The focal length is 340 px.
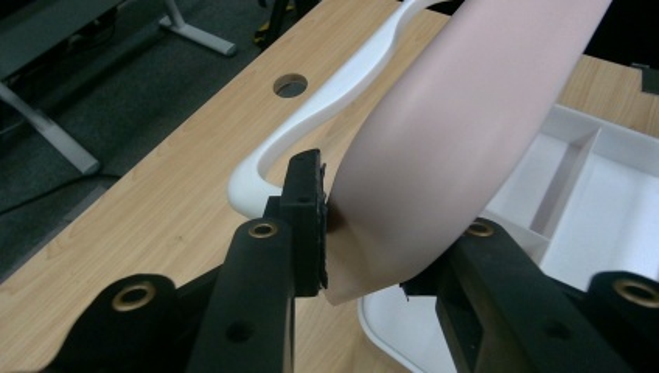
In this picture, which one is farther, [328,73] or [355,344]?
[328,73]

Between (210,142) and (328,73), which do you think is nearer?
(210,142)

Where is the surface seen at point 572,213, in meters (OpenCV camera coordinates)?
(0.171, 0.019, 0.233)

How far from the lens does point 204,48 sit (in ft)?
5.22

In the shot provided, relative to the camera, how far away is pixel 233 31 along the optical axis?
1.65 metres

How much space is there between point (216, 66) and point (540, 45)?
1.64 metres

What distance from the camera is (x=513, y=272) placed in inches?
2.58

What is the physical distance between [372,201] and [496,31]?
42mm

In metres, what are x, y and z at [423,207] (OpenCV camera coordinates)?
(0.020, 0.004, 0.070)

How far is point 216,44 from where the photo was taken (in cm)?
156.6

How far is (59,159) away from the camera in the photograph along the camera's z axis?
1.29m

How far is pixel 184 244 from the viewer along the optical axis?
365mm

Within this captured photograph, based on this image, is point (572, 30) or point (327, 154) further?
point (327, 154)

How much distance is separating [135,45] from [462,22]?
1969 millimetres

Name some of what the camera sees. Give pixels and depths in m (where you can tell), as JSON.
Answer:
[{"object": "lid", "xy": [457, 132], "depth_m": 0.065}, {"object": "white handle", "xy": [311, 109]}]

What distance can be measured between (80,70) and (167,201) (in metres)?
1.64

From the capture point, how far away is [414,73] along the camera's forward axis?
70 millimetres

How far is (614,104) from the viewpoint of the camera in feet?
1.34
